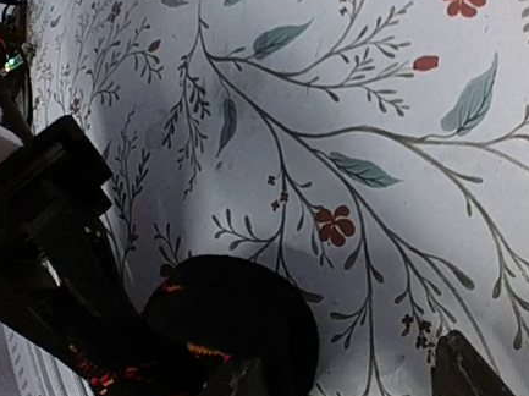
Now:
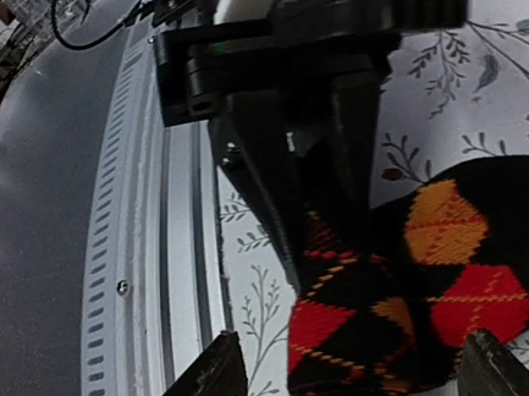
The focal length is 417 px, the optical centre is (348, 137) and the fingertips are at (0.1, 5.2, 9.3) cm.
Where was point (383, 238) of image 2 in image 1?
[147, 344]
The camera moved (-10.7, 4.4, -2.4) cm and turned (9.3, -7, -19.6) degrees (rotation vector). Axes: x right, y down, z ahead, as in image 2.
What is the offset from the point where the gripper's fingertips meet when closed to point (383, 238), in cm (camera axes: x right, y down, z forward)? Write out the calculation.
In image 1: (147, 344)
Lens distortion: too large to triangulate
Depth ~ 17.0 cm
Right of the camera = (x - centre x) * depth / focal length = (383 - 348) * 17.0 / 417 = 1.4 cm
Down from the camera = (y - centre y) * depth / focal length = (238 - 137) * 17.0 / 417 = 4.1 cm
Offset = (right, down, depth) - fingertips = (1.4, 4.1, 17.0) - (0.1, 5.2, 9.3) = (1.3, -1.1, 7.7) cm
Between the fingers? no
